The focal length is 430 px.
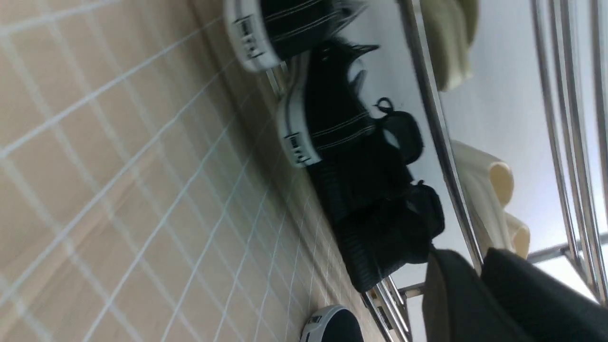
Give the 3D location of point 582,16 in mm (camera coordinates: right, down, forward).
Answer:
(385, -224, 602)

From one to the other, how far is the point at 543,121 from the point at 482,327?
773 millimetres

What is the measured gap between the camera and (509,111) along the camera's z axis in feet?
2.444

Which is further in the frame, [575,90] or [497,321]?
[575,90]

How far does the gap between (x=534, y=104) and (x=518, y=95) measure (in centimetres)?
3.3

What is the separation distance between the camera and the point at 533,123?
75.1 centimetres

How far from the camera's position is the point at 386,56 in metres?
0.684

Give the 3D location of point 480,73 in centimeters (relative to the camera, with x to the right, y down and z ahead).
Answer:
(29.0, -17.2, 72.2)

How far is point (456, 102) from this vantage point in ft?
2.445

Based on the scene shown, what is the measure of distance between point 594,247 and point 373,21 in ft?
1.764

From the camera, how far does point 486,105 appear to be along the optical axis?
744mm

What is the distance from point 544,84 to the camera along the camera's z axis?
27.67 inches

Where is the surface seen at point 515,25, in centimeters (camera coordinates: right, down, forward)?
(33.0, -24.0, 68.6)

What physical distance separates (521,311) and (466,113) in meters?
0.709

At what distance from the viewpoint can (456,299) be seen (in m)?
0.092

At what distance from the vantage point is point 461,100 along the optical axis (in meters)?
0.743

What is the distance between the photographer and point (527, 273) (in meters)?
0.102

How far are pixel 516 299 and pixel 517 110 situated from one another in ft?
2.403

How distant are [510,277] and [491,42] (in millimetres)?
692
